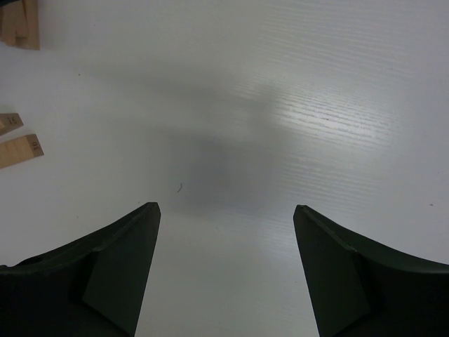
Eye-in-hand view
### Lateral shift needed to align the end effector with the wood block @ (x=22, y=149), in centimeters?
Seen from the wrist camera, the wood block @ (x=22, y=149) is offset from the fingertips by 21.6cm to the left.

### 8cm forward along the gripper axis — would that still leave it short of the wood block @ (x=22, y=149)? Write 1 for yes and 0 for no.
1

